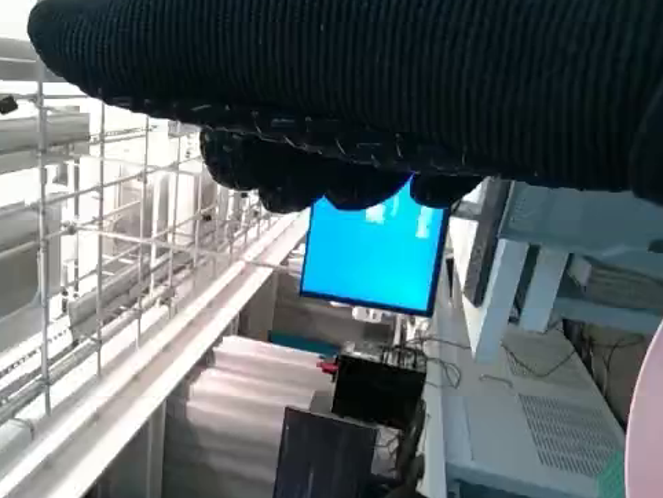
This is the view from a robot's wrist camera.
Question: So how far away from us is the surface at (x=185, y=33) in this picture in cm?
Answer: 7.0

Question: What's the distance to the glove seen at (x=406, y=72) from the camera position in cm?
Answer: 6.4

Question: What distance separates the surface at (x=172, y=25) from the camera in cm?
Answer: 7.0

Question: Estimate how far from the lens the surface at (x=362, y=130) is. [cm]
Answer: 7.0

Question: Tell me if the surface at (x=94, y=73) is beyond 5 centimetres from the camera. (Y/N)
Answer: Y.

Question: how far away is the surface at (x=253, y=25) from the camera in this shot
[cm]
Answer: 6.7

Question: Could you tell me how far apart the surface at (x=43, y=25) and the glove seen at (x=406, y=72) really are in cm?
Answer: 5.3

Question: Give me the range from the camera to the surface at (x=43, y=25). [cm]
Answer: 7.7

